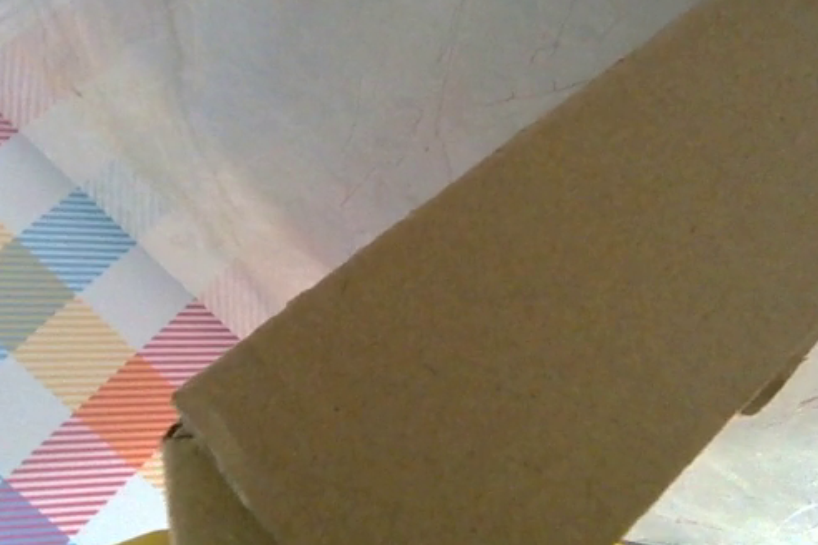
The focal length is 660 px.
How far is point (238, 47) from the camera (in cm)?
26.9
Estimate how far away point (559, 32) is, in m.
0.165
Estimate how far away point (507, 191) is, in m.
0.080
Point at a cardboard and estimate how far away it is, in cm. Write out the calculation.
Pixel: (459, 416)
Edge pixels: (490, 158), (708, 439)
Apparent size = sqrt((708 - 490)^2 + (439 - 158)^2) = 356 px
Real size: about 4.2 cm
Depth = focal length * real size / apparent size = 660 * 4.2 / 356 = 7.8 cm
